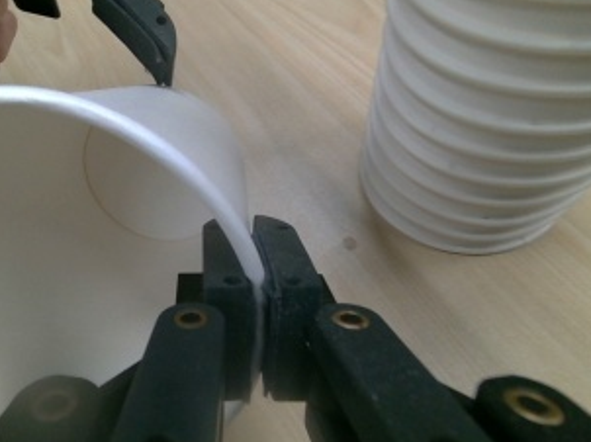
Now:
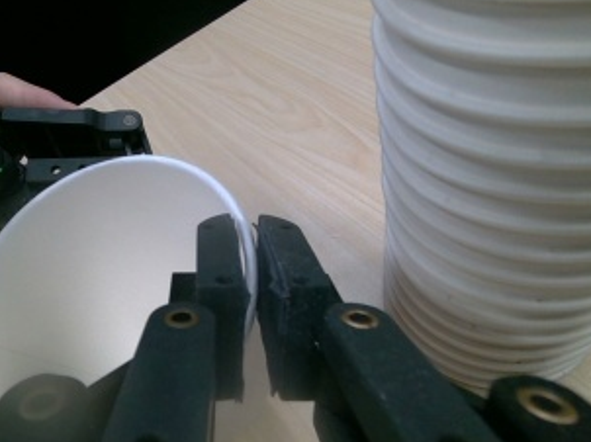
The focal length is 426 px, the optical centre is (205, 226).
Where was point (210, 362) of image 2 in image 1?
on the gripper
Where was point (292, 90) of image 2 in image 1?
out of view
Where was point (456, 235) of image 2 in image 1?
[463, 23]
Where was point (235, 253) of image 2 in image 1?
on the gripper
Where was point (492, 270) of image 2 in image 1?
[492, 74]
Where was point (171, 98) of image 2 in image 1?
out of view
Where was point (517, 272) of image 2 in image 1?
[520, 75]
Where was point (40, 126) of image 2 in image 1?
out of view
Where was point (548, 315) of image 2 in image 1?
[537, 144]
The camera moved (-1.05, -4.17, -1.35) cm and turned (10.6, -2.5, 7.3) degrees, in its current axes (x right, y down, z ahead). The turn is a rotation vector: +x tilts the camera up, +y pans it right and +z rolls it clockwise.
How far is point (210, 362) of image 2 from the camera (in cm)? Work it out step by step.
Match in image 1: it moves with the camera, so can't triangulate
Depth ≈ 6.0 cm
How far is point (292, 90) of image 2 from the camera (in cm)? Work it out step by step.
Match in image 1: out of view, so can't triangulate
Depth ≈ 35.7 cm
